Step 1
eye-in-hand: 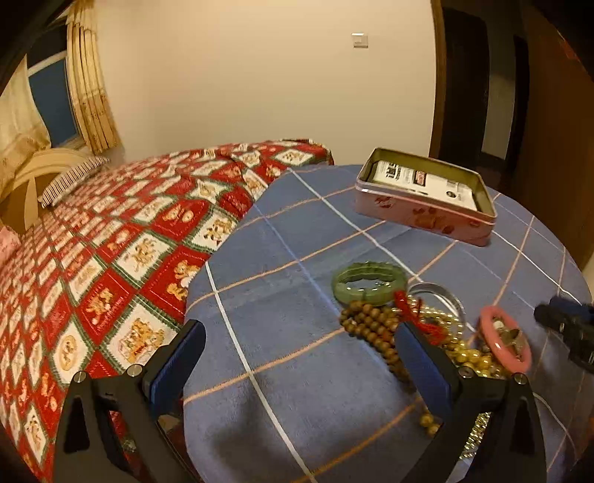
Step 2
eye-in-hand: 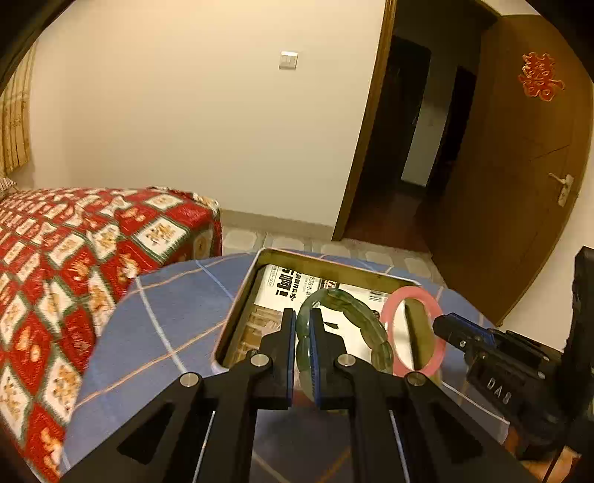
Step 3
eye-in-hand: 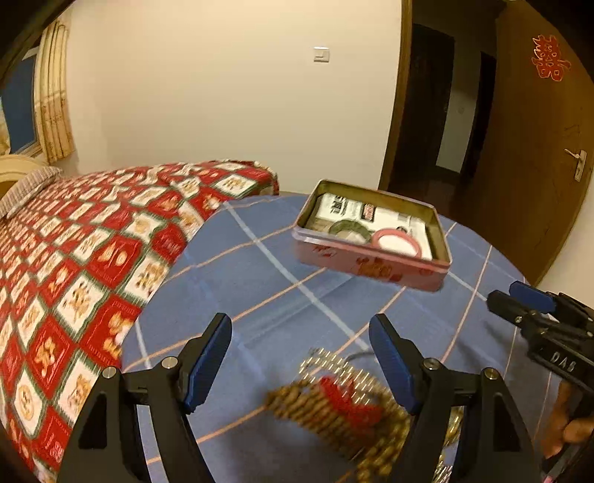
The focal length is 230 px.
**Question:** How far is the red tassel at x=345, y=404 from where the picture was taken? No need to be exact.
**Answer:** 133 millimeters

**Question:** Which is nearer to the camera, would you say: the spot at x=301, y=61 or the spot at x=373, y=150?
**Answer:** the spot at x=301, y=61

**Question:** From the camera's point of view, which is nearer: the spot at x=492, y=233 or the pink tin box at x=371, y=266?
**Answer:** the pink tin box at x=371, y=266

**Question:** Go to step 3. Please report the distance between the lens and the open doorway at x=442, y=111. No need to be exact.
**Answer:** 2070 millimeters

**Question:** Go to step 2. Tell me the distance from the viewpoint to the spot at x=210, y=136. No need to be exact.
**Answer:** 1110 millimeters

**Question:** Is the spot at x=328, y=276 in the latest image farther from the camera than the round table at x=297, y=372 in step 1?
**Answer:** yes

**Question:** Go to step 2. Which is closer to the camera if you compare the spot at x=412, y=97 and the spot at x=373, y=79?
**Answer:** the spot at x=373, y=79

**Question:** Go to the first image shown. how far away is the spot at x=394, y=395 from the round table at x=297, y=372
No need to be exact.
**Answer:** 76 millimeters

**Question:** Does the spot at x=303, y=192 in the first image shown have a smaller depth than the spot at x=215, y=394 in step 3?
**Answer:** no

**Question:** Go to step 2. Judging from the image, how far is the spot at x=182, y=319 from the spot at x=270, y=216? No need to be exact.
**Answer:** 1264 millimeters

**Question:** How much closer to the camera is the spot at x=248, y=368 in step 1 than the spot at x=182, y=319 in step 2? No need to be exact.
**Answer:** 56 millimeters

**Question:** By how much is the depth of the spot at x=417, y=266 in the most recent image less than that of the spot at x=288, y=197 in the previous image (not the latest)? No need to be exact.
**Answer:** 1114 millimeters

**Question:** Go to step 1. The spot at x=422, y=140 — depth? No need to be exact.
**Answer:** 1141 millimeters

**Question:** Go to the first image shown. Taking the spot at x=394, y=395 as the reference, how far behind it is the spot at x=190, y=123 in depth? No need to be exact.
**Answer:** 1404 millimeters

